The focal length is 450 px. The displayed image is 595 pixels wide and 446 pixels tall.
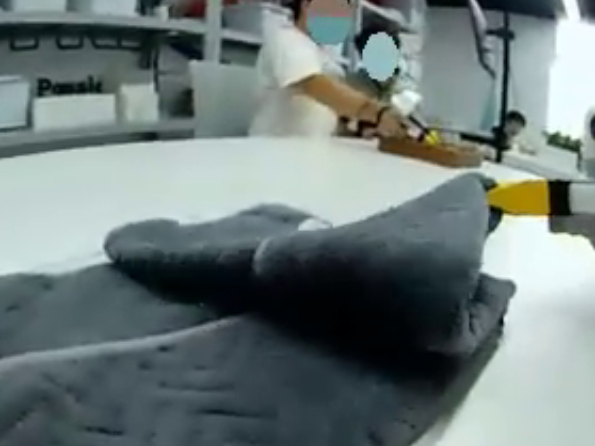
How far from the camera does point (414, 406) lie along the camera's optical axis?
18.2cm

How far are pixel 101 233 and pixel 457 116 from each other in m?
5.864

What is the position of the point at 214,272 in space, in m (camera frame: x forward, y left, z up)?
(0.247, 0.046, -0.027)

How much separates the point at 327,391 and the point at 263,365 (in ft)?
0.103

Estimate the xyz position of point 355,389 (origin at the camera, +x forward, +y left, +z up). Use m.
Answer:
(0.188, -0.027, -0.071)

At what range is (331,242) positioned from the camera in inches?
8.74

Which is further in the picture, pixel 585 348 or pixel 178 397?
pixel 585 348

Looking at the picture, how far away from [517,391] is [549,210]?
5.60 inches

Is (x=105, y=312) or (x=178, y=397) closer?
(x=178, y=397)

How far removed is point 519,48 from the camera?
526.5 cm

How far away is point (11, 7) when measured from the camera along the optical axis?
61.09 inches

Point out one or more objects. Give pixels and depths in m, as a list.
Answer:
- grey towel [133, 406]: 0.155 m

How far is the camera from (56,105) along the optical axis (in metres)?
1.979

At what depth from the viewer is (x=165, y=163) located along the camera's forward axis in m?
0.748

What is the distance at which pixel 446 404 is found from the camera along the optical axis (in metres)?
0.193

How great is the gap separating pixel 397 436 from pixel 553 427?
0.092 meters

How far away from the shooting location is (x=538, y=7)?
4895mm

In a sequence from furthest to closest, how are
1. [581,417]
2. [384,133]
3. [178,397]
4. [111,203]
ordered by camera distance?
[384,133] → [111,203] → [581,417] → [178,397]
